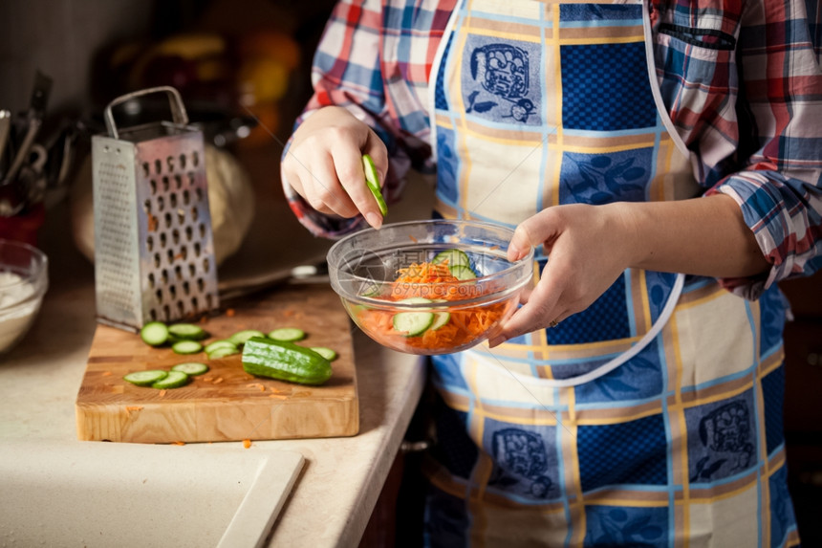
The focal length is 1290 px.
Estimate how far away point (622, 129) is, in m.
1.16
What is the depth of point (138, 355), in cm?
126.6
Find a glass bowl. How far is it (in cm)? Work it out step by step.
Pixel: (429, 283)
Opposite edges: (332, 283), (529, 281)
Size in pixels = sqrt((529 - 332)**2 + (283 - 281)**2) = 197 px
True size ~ 16.1 cm
Depth = focal length * true size / size in pixels = 1290 * 16.1 / 197 = 105.4 cm
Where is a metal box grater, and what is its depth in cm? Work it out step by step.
Pixel: (151, 221)
Opposite edges: (149, 89), (155, 318)
Size in pixels = sqrt((155 - 149)**2 + (318 - 89)**2) = 229 px
True size ~ 23.4 cm
Depth = focal length * true size / size in pixels = 1290 * 23.4 / 229 = 131.8 cm
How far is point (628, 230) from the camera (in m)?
1.10
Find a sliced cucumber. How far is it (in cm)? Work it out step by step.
Pixel: (374, 183)
Opposite edges: (363, 154), (384, 215)
Size in pixels = sqrt((384 - 363)**2 + (215 - 154)**2) = 65 px
True size ~ 5.5 cm
Depth = focal length * true size / size in pixels = 1290 * 5.5 / 65 = 109.2 cm
